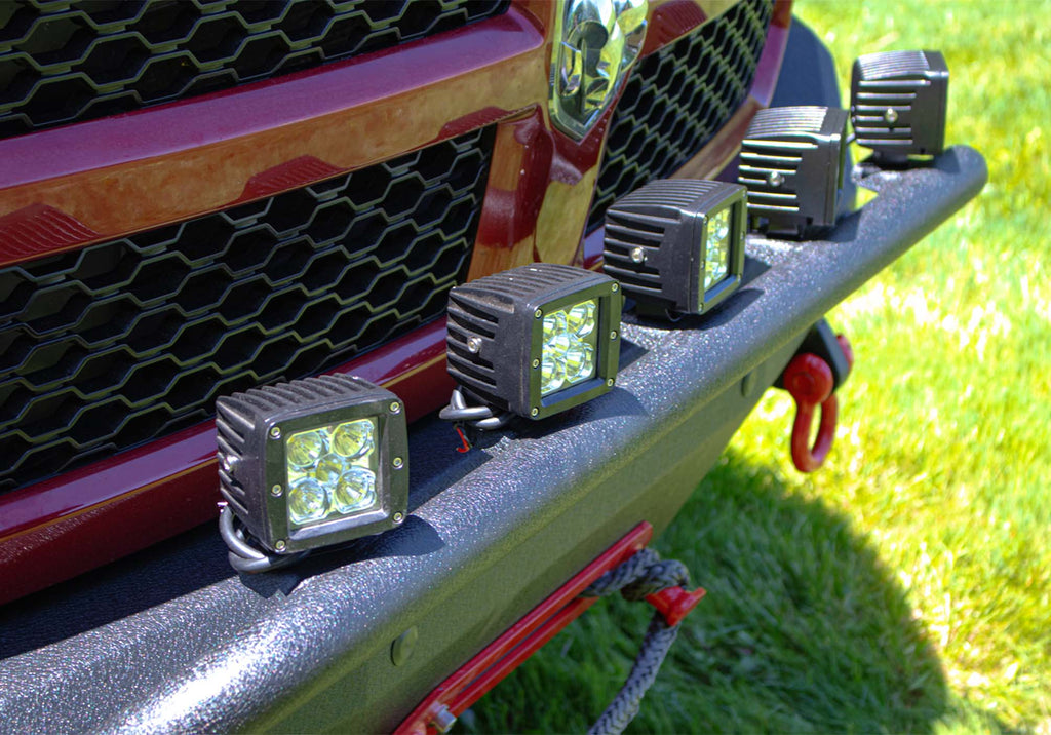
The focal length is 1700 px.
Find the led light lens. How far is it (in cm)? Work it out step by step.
Pixel: (332, 471)
Opposite edges: (294, 525), (368, 419)
Span in pixels = √((368 − 294)² + (525 − 419)²) = 129 px
True span ≈ 7.0 cm
Depth = focal length × true span ÷ span in pixels = 1700 × 7.0 ÷ 129 = 92.2 cm
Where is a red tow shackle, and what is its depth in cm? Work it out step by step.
Pixel: (811, 398)
Opposite edges: (807, 471), (837, 335)
Span in pixels = √((837 − 807)² + (471 − 335)²) = 139 px
True span ≈ 11.7 cm
Depth = focal length × true span ÷ span in pixels = 1700 × 11.7 ÷ 139 = 143.1 cm
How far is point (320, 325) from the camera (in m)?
1.05
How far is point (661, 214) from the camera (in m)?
1.13
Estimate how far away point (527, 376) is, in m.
0.99
